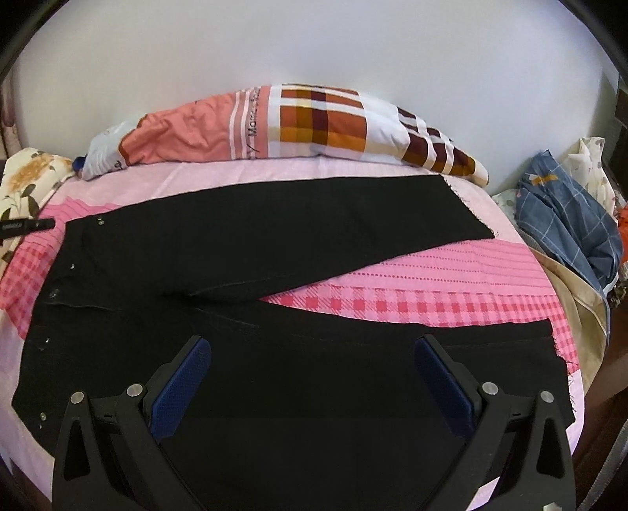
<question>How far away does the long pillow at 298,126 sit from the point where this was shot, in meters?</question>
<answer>Approximately 0.387 meters</answer>
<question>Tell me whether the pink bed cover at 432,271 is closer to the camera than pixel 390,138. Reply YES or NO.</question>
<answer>YES</answer>
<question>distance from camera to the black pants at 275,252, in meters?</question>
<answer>Approximately 0.277 meters</answer>
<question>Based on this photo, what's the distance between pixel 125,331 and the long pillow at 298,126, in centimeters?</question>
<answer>Approximately 40.9 centimeters</answer>
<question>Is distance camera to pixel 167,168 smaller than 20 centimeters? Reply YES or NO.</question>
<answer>NO</answer>
